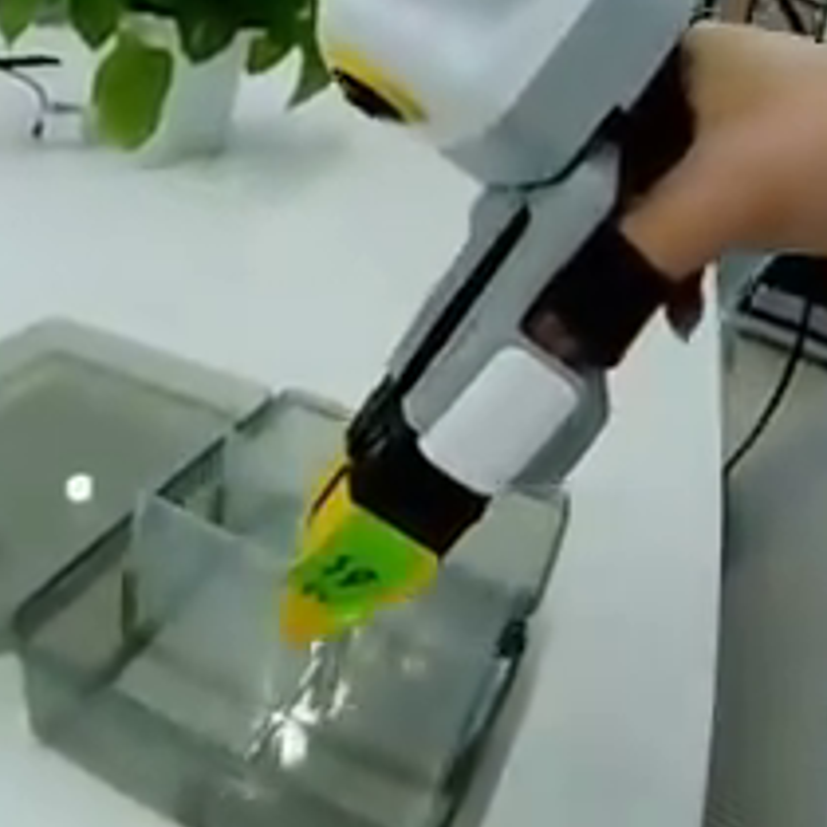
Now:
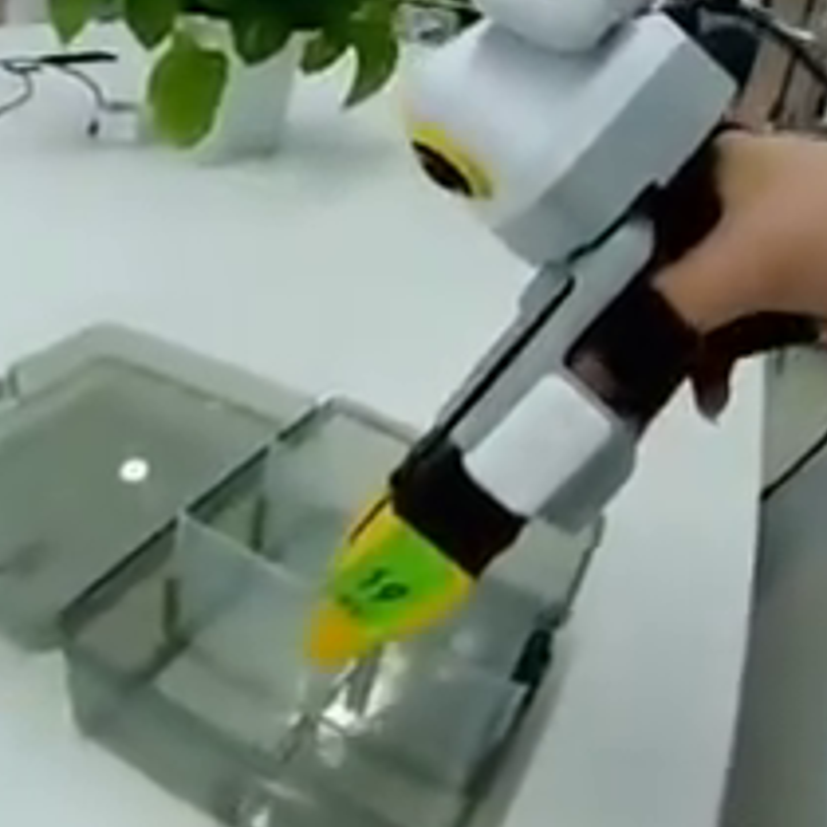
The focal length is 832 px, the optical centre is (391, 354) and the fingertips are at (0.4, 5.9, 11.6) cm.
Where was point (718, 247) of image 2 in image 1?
[693, 180]
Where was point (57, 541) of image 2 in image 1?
[8, 539]
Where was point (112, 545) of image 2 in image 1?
[66, 542]
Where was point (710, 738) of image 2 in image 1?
[693, 725]
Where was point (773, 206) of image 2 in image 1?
[756, 128]
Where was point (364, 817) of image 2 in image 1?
[339, 818]
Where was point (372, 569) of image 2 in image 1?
[335, 554]
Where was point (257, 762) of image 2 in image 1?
[225, 762]
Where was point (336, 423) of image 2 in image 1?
[293, 414]
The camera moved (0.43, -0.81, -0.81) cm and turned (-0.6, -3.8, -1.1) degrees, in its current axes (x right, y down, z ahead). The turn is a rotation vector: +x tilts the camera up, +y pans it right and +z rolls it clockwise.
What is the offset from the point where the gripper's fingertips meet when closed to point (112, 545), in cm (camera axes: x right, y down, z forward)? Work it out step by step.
Match in image 1: (66, 542)
Lens distortion: large, but it mostly cancels out here
Without the rotation = (66, 542) rotated by (0.6, 3.8, 1.1) degrees = (125, 523)
Shift in y = 523 - 545 = -22 px
Pixels from centre = 523 - 354 = 169 px
Depth = (focal length * move down - pixels from centre * move ahead) / shift = (832 * (-0.81) - 169 * (-0.81)) / (-22) = (-673.92 - (-136.89)) / (-22) = -537.03 / (-22) = 24.4 cm
Right of the camera ≈ -8.7 cm
Down from the camera ≈ 5.9 cm
Offset = (right, down, depth) - fingertips = (-8.7, 5.9, 24.4) - (0.4, 5.9, 11.6) = (-9.1, 0.0, 12.8) cm
Would closing now pinch that exact spot? no
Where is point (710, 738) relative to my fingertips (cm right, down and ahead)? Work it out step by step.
Match in image 1: (693, 725)
Lens distortion: too large to triangulate
Depth ≈ 26.3 cm
Right of the camera ≈ 11.6 cm
Down from the camera ≈ 13.9 cm
Offset = (right, down, depth) - fingertips = (11.6, 13.9, 26.3) - (0.4, 5.9, 11.6) = (11.2, 8.0, 14.7) cm
Would closing now pinch that exact spot? no
